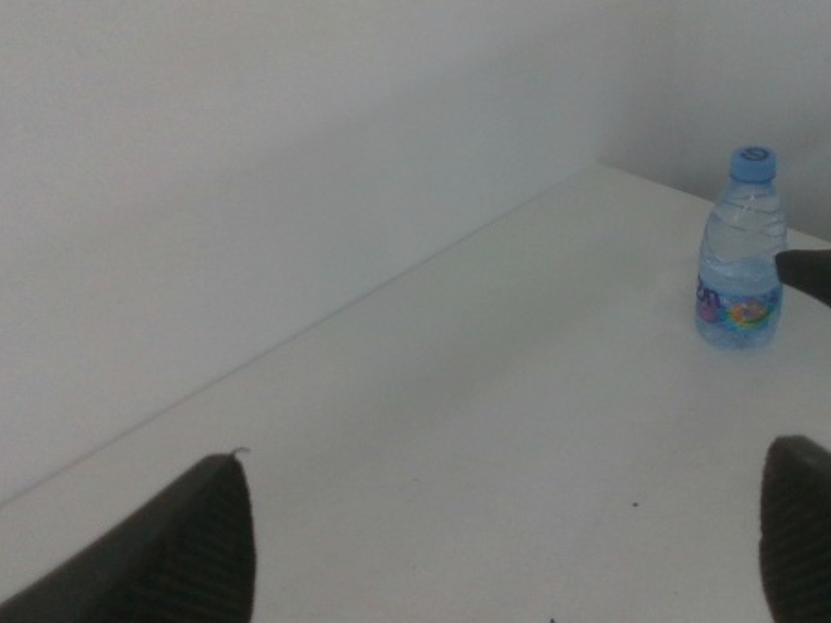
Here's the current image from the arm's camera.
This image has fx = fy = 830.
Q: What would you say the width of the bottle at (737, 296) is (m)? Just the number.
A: 0.057
